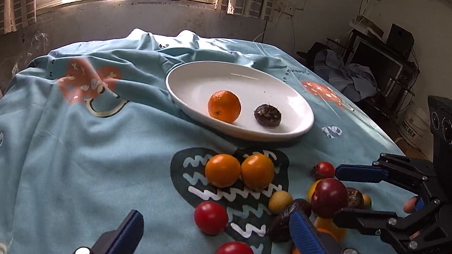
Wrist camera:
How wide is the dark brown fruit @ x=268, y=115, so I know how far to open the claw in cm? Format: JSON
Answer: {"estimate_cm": 4.2}
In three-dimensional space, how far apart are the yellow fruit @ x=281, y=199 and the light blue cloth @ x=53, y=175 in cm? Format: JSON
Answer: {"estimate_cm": 24.2}
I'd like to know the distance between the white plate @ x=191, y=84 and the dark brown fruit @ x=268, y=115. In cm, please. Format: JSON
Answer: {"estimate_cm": 15.3}
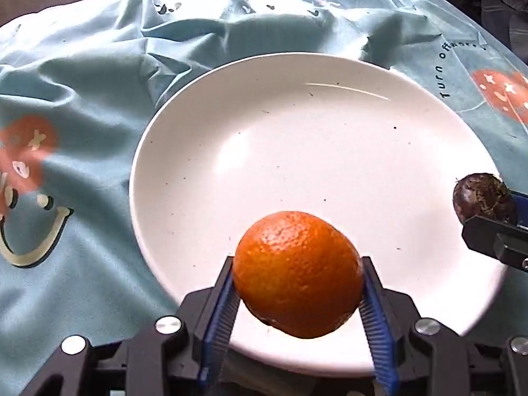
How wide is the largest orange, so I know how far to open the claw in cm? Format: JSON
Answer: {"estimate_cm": 4.4}
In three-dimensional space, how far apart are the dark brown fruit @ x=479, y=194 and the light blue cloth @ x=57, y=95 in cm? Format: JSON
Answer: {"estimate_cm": 31.5}
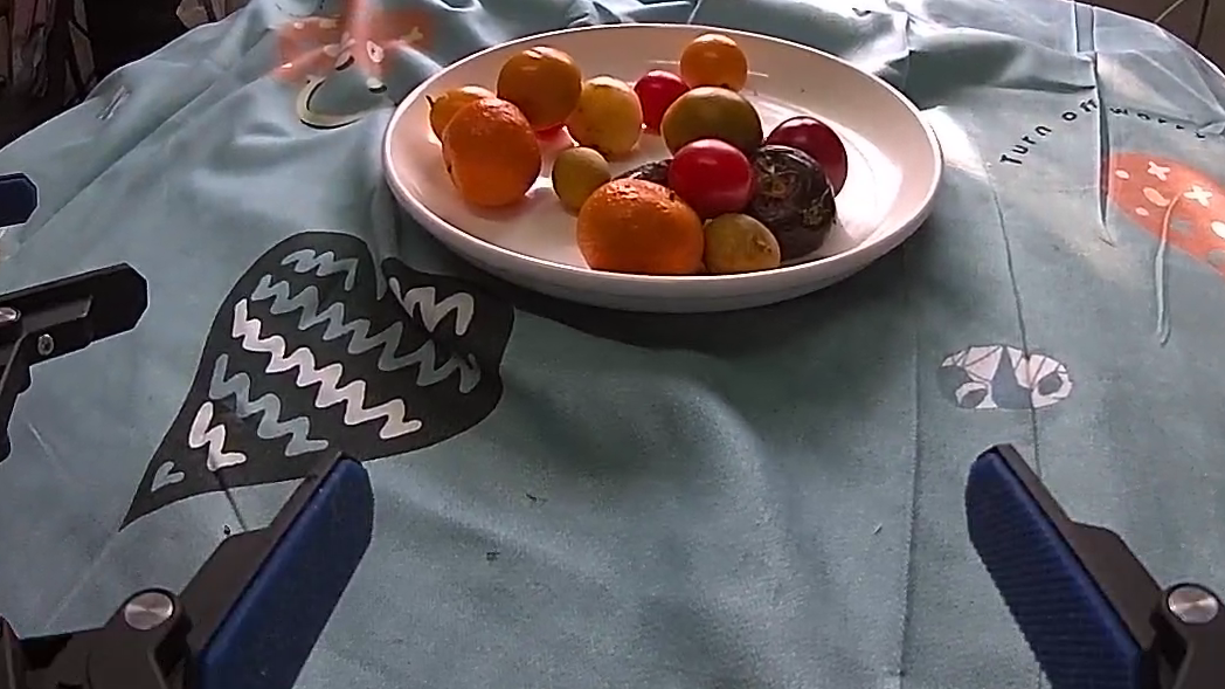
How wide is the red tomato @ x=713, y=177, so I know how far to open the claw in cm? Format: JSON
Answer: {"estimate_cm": 3.0}
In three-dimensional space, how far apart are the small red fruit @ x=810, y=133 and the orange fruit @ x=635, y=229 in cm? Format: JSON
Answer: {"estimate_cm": 10.6}
